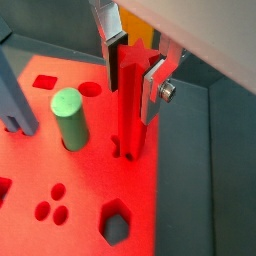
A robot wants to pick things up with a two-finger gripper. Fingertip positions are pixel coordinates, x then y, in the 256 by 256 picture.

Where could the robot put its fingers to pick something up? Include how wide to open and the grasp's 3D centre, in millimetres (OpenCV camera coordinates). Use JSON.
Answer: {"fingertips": [[49, 134], [94, 115]], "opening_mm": 55, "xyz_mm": [-64, -3, 191]}

